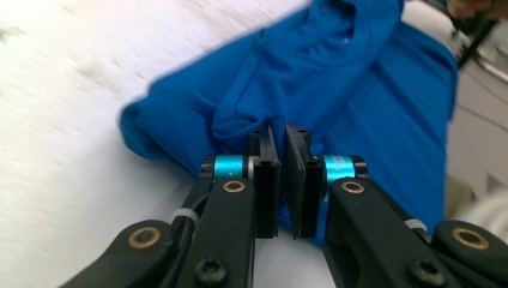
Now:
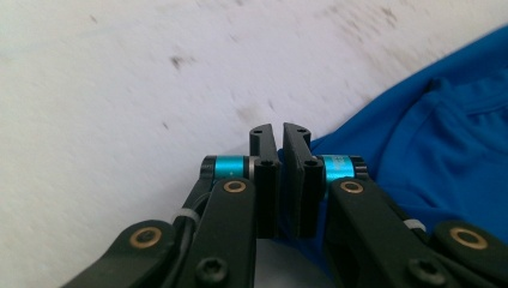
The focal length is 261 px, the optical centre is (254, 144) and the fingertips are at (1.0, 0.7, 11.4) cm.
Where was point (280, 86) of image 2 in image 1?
[124, 47]
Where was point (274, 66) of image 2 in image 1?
[116, 31]
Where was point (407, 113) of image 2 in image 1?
[247, 57]
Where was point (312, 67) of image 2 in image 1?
[154, 29]
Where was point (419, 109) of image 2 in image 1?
[254, 51]
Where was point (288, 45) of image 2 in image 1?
[128, 12]
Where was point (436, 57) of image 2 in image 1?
[265, 14]
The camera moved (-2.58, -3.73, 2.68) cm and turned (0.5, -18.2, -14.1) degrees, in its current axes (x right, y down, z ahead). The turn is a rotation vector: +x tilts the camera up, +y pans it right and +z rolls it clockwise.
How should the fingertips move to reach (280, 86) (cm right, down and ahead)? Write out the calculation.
Match in image 1: (124, 47)
Lens distortion: small
Without the rotation = (124, 47) rotated by (-0.5, 18.2, 14.1) degrees = (239, 41)
Shift in y = 41 - 86 = -45 px
Pixels from centre = 41 - 144 = -103 px
Depth = (focal length * move down - pixels from centre * move ahead) / shift = (261 * (-3.73) - (-103) * 2.68) / (-45) = (-973.53 - (-276.04)) / (-45) = -697.49 / (-45) = 15.5 cm
Right of the camera = (x - centre x) * depth / focal length = (280 - 254) * 15.5 / 261 = 1.5 cm
Down from the camera = (y - centre y) * depth / focal length = (86 - 144) * 15.5 / 261 = -3.4 cm
Offset = (right, down, depth) - fingertips = (1.5, -3.4, 15.5) - (1.0, 0.7, 11.4) = (0.5, -4.1, 4.1) cm
Would the fingertips close on that exact spot? no
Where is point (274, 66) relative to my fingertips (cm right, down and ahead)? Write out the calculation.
Match in image 1: (116, 31)
Lens distortion: small
Without the rotation = (116, 31) rotated by (-0.5, 18.2, 14.1) degrees = (236, 26)
Shift in y = 26 - 66 = -40 px
Pixels from centre = 26 - 144 = -118 px
Depth = (focal length * move down - pixels from centre * move ahead) / shift = (261 * (-3.73) - (-118) * 2.68) / (-40) = (-973.53 - (-316.24)) / (-40) = -657.29 / (-40) = 16.4 cm
Right of the camera = (x - centre x) * depth / focal length = (274 - 254) * 16.4 / 261 = 1.3 cm
Down from the camera = (y - centre y) * depth / focal length = (66 - 144) * 16.4 / 261 = -4.9 cm
Offset = (right, down, depth) - fingertips = (1.3, -4.9, 16.4) - (1.0, 0.7, 11.4) = (0.3, -5.6, 5.0) cm
Would the fingertips close on that exact spot? no
